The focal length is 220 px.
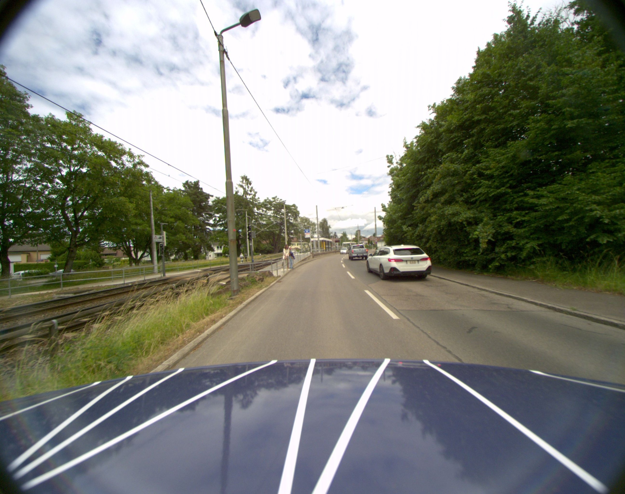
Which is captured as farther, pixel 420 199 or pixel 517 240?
pixel 420 199

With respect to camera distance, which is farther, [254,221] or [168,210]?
[254,221]

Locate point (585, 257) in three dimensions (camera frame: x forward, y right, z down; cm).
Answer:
(738, 913, 28)

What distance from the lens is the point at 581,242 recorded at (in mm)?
6291

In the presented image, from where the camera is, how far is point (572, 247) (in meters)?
6.83

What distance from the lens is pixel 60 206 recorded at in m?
18.0

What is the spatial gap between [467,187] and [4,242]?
27.5 meters

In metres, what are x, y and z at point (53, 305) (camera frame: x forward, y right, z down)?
(9.21, -10.91, 2.33)

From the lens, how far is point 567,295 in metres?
5.93

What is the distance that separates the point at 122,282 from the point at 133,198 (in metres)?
8.68

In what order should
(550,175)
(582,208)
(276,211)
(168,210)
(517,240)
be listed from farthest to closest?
(276,211) → (168,210) → (550,175) → (517,240) → (582,208)

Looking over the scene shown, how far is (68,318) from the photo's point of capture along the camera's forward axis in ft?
22.8

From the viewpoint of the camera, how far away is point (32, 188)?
15183 mm

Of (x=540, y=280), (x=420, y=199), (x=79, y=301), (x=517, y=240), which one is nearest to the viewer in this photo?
(x=540, y=280)

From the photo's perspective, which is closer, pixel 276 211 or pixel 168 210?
pixel 168 210

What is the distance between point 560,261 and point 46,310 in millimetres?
19304

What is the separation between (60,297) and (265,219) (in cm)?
4241

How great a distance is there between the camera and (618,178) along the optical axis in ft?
19.2

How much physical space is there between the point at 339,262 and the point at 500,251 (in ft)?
51.4

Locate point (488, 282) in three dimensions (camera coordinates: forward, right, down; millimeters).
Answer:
(8279, 6583, 1235)

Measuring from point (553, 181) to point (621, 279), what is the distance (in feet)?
15.4

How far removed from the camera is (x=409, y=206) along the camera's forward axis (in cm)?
1529

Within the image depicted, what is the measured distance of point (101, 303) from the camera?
31.1ft
